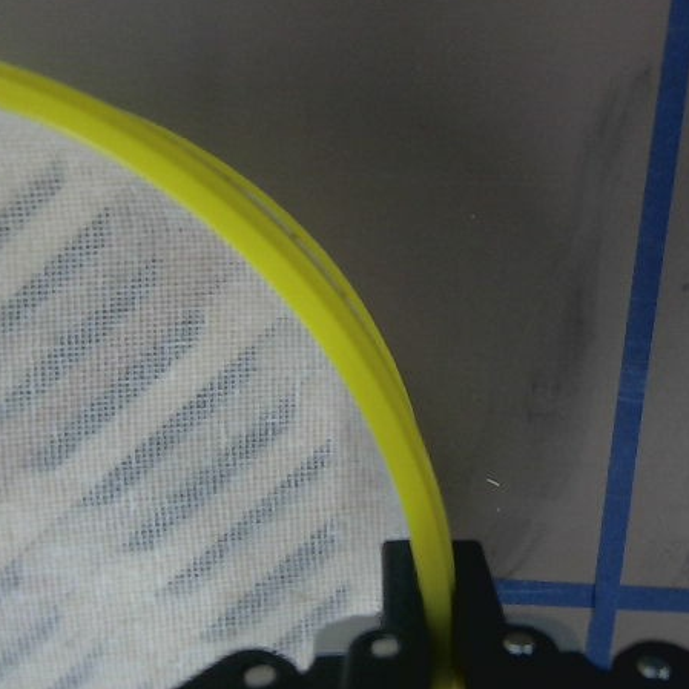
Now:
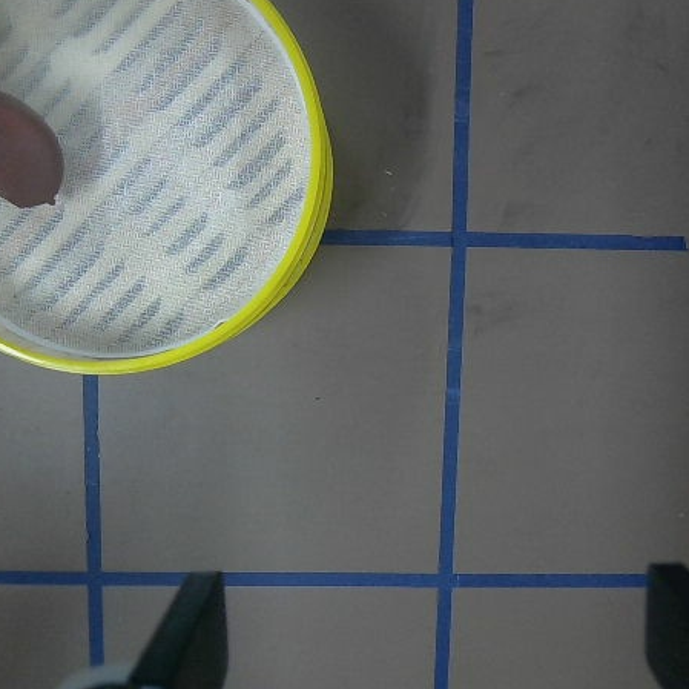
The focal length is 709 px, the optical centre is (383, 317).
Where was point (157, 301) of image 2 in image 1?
out of view
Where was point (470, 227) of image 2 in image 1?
[626, 579]
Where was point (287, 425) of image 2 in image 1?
out of view
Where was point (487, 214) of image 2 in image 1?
[658, 556]
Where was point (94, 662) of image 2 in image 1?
out of view
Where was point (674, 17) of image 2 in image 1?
out of view
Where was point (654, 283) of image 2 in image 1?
out of view
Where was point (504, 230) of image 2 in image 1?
[684, 585]
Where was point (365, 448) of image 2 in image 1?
out of view
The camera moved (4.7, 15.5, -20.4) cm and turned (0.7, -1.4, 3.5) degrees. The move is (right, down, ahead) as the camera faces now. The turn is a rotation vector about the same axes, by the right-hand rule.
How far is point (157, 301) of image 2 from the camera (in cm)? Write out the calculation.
In image 1: out of view, so can't triangulate
Depth by eye: about 38.1 cm
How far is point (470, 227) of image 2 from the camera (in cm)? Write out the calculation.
In image 1: (626, 579)
Lens distortion: small
Corrected for the turn = (626, 579) rotated by (-0.7, 1.4, -3.5) degrees = (663, 575)
Parallax in y = 575 - 227 = 348 px
Pixels from centre = 575 - 317 = 258 px
Depth = (focal length * move down - pixels from centre * move ahead) / parallax = (709 * 15.5 - 258 * (-20.4)) / 348 = (10989.5 - (-5263.2)) / 348 = 16252.7 / 348 = 46.7 cm
